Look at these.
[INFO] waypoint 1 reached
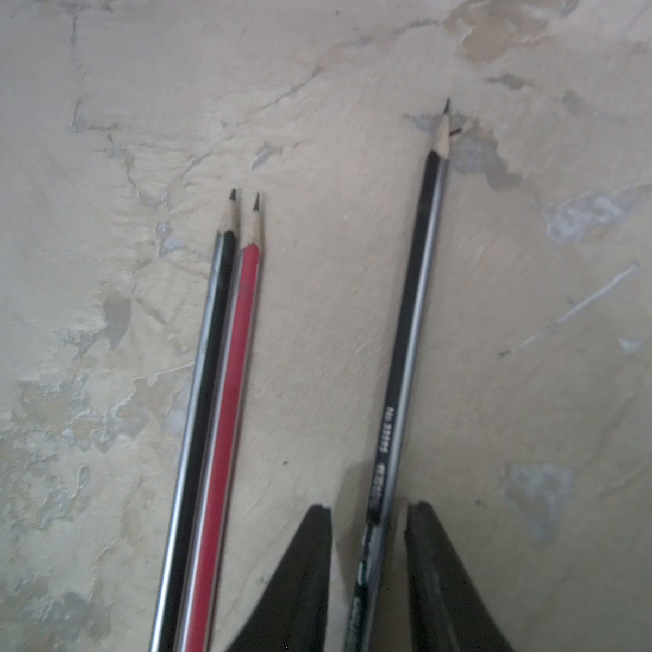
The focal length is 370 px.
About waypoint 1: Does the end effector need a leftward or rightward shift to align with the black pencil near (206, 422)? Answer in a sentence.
Compared with the jaws, the black pencil near (206, 422) is off to the left.
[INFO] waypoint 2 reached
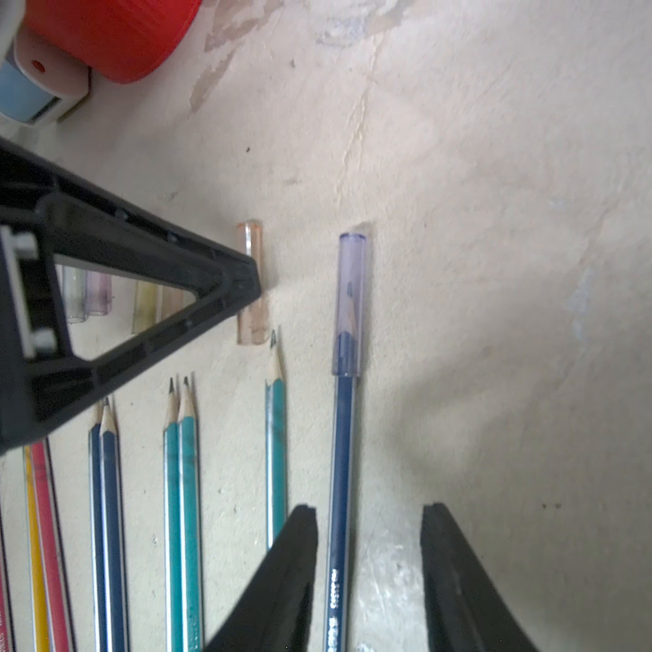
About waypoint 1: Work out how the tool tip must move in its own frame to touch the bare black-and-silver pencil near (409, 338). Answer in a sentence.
The hand-frame displacement from the fingertips to the bare black-and-silver pencil near (409, 338) is 11 millimetres to the right, 36 millimetres up and 31 millimetres forward.
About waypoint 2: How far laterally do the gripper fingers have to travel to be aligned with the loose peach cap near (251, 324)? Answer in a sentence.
The sideways correction needed to align the end effector with the loose peach cap near (251, 324) is 50 millimetres to the left.
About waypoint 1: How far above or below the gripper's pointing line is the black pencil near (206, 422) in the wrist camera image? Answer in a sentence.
For the arm to point straight at the black pencil near (206, 422), its up/down shift in the gripper's own frame is 8 millimetres up.
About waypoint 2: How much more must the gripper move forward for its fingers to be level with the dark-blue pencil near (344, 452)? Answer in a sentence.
The axial distance from the jaws to the dark-blue pencil near (344, 452) is 34 millimetres.
